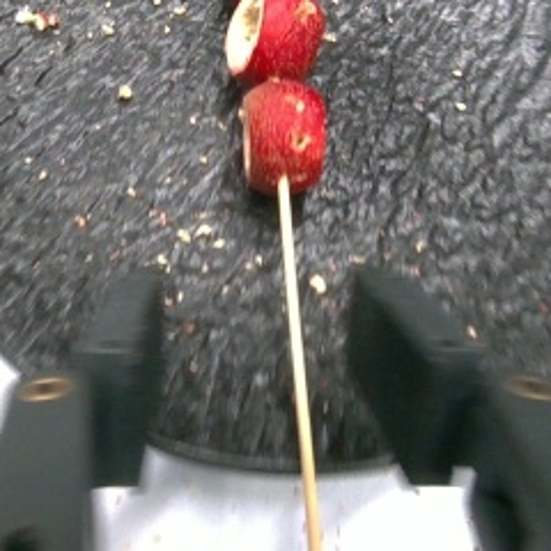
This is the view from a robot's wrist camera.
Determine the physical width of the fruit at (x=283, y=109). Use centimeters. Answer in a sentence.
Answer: The real-world width of the fruit at (x=283, y=109) is close to 2.0 cm.
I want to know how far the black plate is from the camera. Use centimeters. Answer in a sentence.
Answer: The black plate is at a depth of 14.7 cm.
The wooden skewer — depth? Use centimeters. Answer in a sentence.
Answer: The wooden skewer has a depth from the camera of 10.5 cm.
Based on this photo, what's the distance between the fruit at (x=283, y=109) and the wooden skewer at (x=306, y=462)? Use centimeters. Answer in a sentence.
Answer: The distance of the fruit at (x=283, y=109) from the wooden skewer at (x=306, y=462) is about 8.0 cm.
